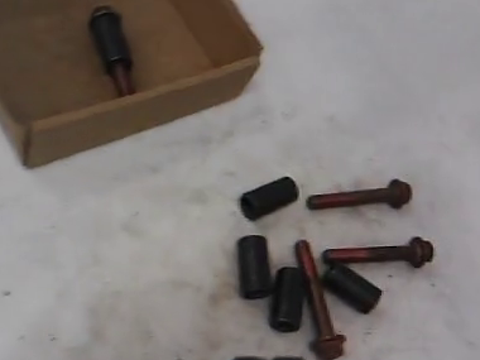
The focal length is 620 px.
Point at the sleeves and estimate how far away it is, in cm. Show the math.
Location: (253, 267)
Opposite edges: (252, 235), (256, 298)
Span in pixels = √((256 - 252)² + (298 - 235)²) = 63 px
Physical span ≈ 3.6 cm
Depth = focal length × physical span / span in pixels = 620 × 3.6 / 63 = 35.4 cm
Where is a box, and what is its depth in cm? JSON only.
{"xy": [143, 104], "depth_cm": 35.3}
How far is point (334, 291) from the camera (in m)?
0.370
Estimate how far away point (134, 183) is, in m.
0.364
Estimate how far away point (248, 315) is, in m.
0.350
